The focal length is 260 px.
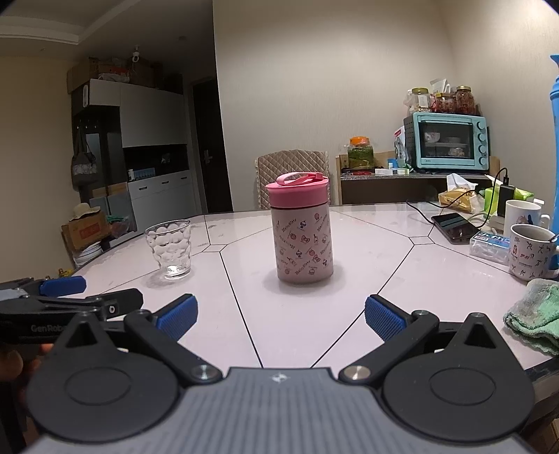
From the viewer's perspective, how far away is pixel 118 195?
2.163 metres

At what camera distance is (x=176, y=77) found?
272.1cm

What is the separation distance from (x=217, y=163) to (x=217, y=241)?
280.8cm

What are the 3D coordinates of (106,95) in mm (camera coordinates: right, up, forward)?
(-1575, 1272, 1707)

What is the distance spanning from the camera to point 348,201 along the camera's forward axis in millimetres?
1379

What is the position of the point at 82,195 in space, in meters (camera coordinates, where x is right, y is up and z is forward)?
(-1.859, 0.387, 1.901)

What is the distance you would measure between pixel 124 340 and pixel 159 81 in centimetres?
322.7

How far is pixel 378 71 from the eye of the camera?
122.7 centimetres

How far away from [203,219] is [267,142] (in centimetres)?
88.8

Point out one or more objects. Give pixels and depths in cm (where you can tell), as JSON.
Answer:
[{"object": "glass", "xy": [169, 248]}, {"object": "pink-capped bottle", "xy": [303, 241], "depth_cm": 33.6}]

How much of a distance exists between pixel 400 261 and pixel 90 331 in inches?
15.95

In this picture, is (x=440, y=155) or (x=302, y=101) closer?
(x=440, y=155)

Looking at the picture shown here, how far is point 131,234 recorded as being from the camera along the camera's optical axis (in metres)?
2.142

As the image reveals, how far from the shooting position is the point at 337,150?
4.732 ft

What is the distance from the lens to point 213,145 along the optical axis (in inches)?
122.41

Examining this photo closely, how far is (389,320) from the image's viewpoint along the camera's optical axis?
108mm

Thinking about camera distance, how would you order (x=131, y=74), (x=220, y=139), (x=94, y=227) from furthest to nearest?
(x=220, y=139) → (x=131, y=74) → (x=94, y=227)
